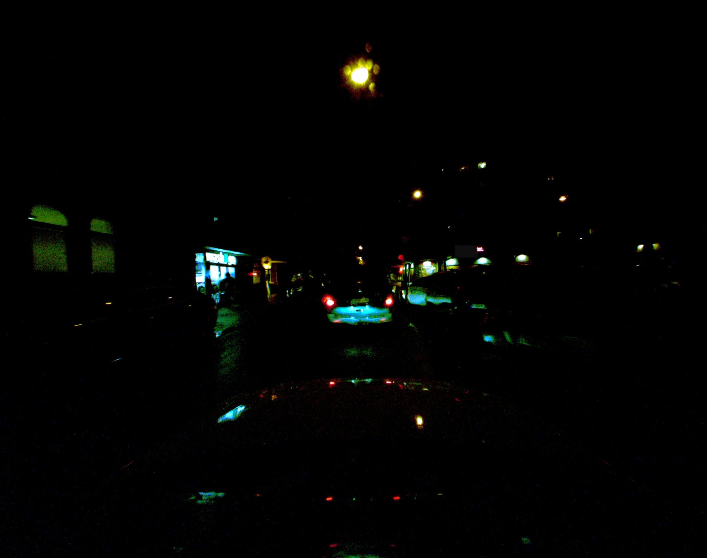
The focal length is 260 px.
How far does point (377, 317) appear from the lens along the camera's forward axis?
6952mm

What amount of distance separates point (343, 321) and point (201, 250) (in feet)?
31.9

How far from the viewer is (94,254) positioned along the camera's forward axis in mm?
8214

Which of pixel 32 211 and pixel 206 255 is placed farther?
pixel 206 255

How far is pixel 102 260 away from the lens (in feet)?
28.3

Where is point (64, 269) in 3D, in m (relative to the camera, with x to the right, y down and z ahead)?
(-8.41, -0.21, 7.57)

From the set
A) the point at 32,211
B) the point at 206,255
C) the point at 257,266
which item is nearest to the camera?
the point at 32,211

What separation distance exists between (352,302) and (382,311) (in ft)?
2.73

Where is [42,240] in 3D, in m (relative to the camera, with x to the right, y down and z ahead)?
(-8.42, -0.97, 7.05)

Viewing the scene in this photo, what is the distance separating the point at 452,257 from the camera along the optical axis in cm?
3835

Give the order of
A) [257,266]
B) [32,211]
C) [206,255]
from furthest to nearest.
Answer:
[257,266]
[206,255]
[32,211]

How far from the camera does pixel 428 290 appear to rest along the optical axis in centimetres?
927

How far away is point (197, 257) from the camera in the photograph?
12985 millimetres

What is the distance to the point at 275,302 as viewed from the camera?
56.3 feet

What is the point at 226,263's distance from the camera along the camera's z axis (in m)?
15.8

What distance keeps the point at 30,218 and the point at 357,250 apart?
26.4ft

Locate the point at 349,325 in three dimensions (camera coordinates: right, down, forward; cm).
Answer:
(-24, 126, 702)

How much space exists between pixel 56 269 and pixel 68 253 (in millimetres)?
546

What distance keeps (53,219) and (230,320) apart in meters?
6.32

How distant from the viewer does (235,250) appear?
14.5 metres

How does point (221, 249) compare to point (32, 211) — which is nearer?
point (32, 211)

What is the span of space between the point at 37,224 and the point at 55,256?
0.91m
